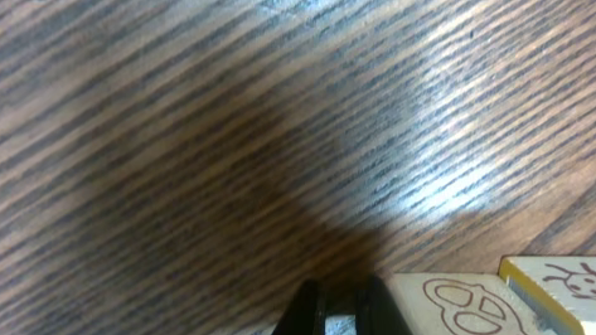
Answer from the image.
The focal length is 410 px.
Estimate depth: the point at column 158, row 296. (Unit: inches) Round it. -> Close to 4 in.
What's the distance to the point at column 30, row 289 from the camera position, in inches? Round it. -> I'd say 4 in.
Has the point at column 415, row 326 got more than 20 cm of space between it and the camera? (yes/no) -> no
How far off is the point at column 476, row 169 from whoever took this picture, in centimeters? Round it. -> The camera is 9 cm from the point at column 476, row 169.
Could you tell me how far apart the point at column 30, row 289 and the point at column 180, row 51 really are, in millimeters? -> approx 61 mm
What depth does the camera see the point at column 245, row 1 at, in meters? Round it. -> It's about 0.08 m away.
